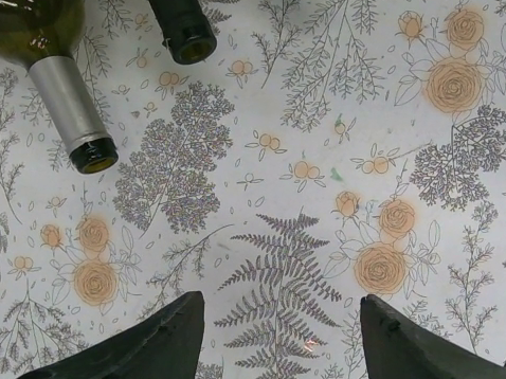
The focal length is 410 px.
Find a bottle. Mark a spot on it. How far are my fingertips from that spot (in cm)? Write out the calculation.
Where the fingertips would meet: at (279, 304), depth ≈ 14.9 cm
Bottle: at (188, 35), depth ≈ 24.1 cm
Ahead = object depth - fingertip depth = 24.1 - 14.9 = 9.2 cm
Right of the fingertips ≈ -5.5 cm
Down from the fingertips ≈ -14.6 cm
Total distance = √(ahead² + right² + down²) = √(9.2² + (-5.5)² + (-14.6)²) = 18.1 cm
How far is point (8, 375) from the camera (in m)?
0.37
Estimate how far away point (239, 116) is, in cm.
32.6
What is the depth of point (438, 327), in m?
0.32
